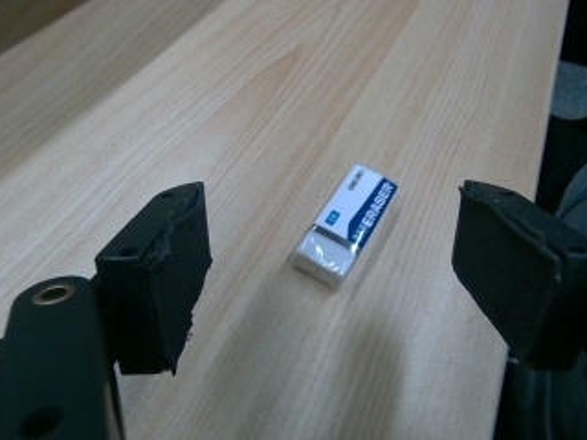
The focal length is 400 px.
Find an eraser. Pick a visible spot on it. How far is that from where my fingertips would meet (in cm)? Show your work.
Where the fingertips would meet: pixel (342, 227), depth ≈ 11.2 cm
Eraser: pixel (336, 237), depth ≈ 12.5 cm
Ahead = object depth - fingertip depth = 12.5 - 11.2 = 1.3 cm
Right of the fingertips ≈ -0.1 cm
Down from the fingertips ≈ 0.3 cm
Distance = √(ahead² + right² + down²) = √(1.3² + (-0.1)² + 0.3²) = 1.3 cm
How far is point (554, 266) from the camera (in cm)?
7.1
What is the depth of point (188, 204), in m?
0.094
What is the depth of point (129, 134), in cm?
15.3
